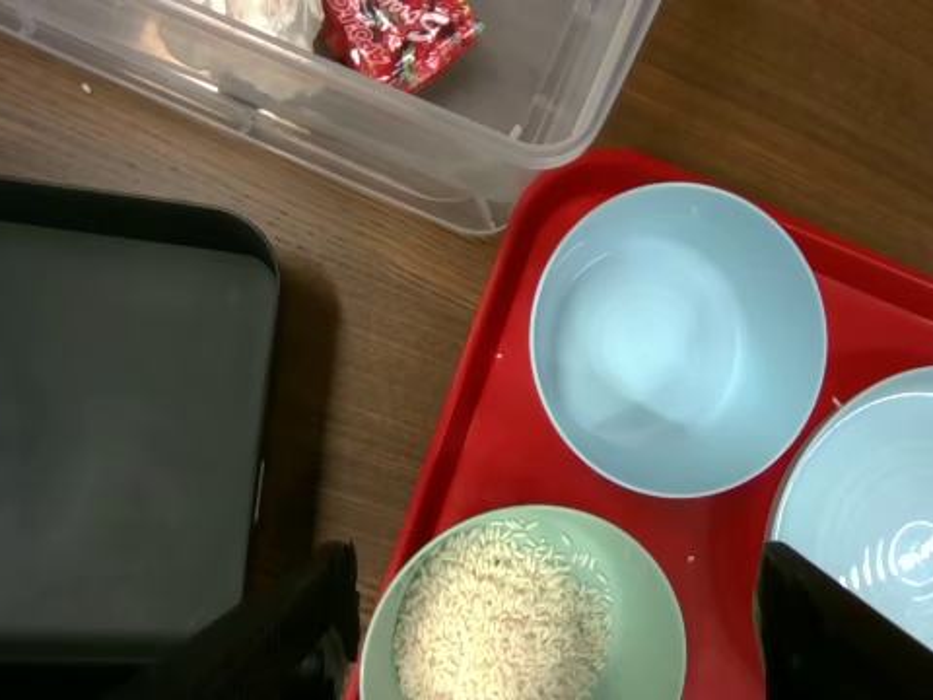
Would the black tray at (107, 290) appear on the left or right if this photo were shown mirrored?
Right
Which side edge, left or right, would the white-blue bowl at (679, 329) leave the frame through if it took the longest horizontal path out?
Left
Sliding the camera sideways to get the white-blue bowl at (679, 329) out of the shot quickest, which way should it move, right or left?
Left
